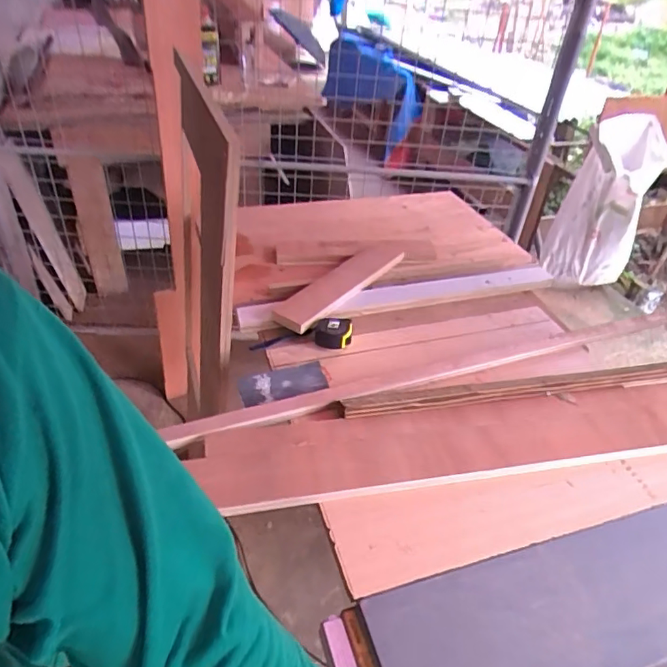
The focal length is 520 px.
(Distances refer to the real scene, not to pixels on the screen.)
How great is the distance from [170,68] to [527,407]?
45.01 inches

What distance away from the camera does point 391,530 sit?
64.1 centimetres

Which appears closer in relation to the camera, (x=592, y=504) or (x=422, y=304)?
(x=592, y=504)

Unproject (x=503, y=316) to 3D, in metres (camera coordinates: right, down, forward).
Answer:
(0.333, -0.034, 1.009)

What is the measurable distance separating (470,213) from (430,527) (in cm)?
93.1

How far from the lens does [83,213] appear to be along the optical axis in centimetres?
189.3

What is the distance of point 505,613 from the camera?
57.7 centimetres

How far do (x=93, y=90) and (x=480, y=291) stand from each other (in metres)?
1.871

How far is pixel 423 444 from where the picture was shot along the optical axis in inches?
28.10

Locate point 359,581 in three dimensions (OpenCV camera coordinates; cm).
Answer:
(3.0, 28.2, 58.4)

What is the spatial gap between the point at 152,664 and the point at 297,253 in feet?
3.089

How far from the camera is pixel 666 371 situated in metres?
0.868

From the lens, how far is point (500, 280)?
1.072 metres

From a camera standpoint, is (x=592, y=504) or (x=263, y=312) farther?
(x=263, y=312)

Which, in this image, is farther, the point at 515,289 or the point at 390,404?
the point at 515,289

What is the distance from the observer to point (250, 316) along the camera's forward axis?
928mm

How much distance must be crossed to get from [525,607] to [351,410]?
32.3 centimetres

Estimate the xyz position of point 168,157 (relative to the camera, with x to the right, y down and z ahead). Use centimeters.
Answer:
(-46.3, -49.5, 144.9)

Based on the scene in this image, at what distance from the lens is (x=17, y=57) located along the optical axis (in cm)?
192.0

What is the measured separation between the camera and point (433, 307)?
100.5cm

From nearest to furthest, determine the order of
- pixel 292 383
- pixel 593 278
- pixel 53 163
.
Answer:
pixel 292 383 → pixel 53 163 → pixel 593 278

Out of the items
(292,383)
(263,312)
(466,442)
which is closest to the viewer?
(466,442)

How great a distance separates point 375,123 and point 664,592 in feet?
4.417
